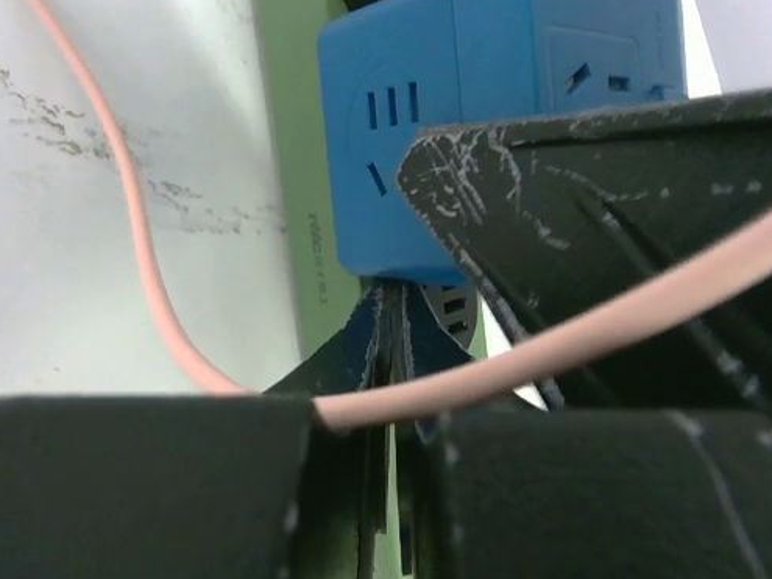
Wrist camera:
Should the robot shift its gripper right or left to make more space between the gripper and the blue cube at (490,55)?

left

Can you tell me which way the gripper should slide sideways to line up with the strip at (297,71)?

left

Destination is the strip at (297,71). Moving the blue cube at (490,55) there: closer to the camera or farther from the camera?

farther

